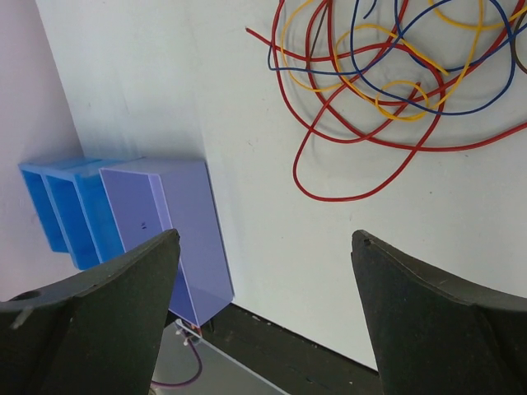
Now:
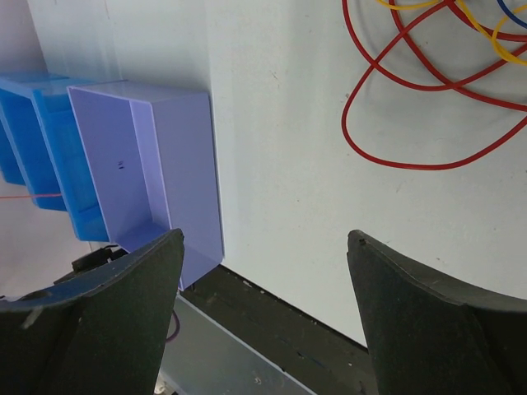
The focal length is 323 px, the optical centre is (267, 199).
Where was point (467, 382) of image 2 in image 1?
on the gripper
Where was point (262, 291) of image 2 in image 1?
[268, 323]
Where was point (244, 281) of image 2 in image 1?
[253, 316]
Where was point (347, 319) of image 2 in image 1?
[339, 338]
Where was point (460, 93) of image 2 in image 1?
[371, 141]
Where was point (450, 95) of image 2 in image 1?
[365, 144]
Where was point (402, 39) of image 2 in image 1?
[326, 110]
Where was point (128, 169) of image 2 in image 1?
[149, 228]
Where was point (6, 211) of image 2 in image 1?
[53, 276]
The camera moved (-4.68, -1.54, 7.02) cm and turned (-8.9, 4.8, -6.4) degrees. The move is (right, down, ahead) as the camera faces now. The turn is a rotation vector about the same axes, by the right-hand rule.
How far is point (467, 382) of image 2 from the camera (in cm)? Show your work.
In image 1: it moves with the camera, so can't triangulate
Estimated depth ≈ 6.5 cm
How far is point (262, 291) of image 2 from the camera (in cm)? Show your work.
In image 1: (268, 323)
Lens distortion: small
Corrected for the turn = (268, 323) rotated by (8.9, -4.8, 6.4) degrees = (231, 267)
Disparity in x = 231 - 262 = -31 px
Pixels from centre = 231 - 267 = -36 px
Depth = (focal length * move right - pixels from centre * move ahead) / disparity = (323 * (-4.68) - (-36) * 7.02) / (-31) = (-1511.64 - (-252.72)) / (-31) = -1258.92 / (-31) = 40.6 cm
